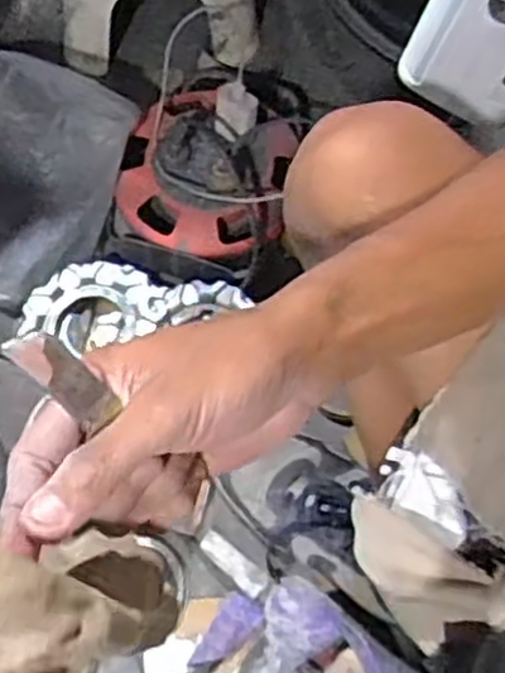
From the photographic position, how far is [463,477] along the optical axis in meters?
0.514

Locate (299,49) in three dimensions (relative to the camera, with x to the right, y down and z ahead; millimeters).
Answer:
(58, -350, 1002)

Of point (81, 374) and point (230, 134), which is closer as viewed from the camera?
point (81, 374)

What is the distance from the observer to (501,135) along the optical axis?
2.075ft

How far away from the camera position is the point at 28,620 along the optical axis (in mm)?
283

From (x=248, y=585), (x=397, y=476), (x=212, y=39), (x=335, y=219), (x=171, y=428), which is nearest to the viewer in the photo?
(x=171, y=428)

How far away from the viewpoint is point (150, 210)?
0.880m

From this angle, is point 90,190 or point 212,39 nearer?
point 90,190

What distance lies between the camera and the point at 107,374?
34.6 cm

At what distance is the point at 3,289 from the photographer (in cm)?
83.1

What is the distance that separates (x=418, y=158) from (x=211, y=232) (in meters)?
0.405

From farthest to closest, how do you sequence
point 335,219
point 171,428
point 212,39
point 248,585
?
1. point 212,39
2. point 248,585
3. point 335,219
4. point 171,428

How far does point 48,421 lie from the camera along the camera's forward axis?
342mm

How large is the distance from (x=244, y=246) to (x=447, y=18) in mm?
326

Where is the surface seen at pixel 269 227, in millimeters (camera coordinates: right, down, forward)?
(16, -107, 820)

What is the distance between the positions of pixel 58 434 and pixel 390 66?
79.1 centimetres

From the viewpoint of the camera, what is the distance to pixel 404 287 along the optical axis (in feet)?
1.247

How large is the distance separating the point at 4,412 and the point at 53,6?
1.694ft

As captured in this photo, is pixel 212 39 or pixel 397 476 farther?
pixel 212 39

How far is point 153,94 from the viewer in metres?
0.965

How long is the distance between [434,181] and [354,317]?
130 millimetres

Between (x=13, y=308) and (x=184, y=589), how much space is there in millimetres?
316

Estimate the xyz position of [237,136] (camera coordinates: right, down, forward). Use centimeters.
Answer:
(-1.5, -19.8, 82.0)
